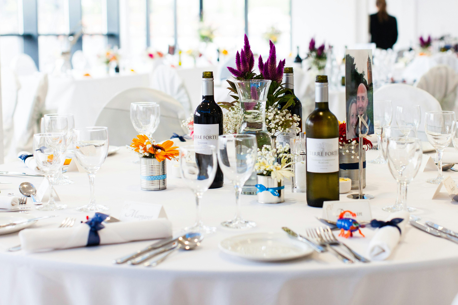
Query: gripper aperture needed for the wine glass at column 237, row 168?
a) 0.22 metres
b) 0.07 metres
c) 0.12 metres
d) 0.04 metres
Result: b
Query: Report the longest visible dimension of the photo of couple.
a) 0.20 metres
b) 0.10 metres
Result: a
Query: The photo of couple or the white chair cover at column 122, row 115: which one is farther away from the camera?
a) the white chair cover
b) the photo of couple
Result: a
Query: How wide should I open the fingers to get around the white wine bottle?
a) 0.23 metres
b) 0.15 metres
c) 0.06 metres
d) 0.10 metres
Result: c
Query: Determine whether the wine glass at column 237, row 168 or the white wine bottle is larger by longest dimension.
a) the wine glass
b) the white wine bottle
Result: b
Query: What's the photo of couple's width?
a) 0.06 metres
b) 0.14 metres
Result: a
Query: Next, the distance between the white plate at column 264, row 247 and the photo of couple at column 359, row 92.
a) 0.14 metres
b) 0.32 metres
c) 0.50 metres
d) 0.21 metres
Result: c
